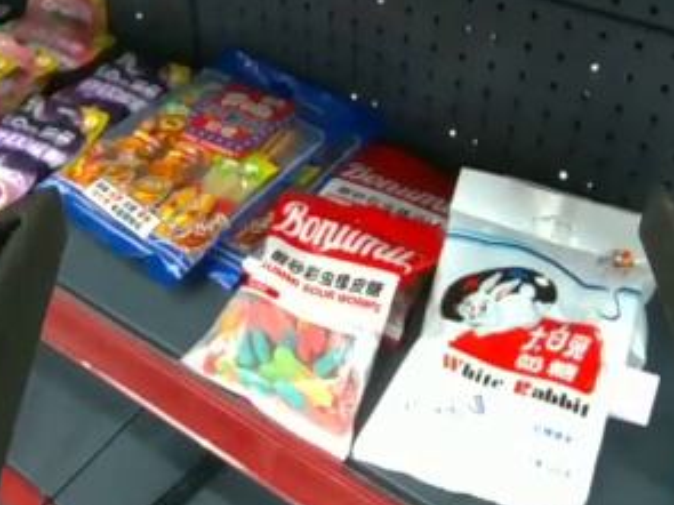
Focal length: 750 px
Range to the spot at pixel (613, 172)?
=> Approx. 589 mm.
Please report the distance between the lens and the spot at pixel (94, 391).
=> Approx. 942 mm.
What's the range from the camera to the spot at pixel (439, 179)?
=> Approx. 628 mm.
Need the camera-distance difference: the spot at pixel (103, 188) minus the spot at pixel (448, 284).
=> Approx. 79 mm.
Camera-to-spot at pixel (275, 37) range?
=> Approx. 683 mm.
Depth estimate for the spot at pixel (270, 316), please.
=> Approx. 507 mm.
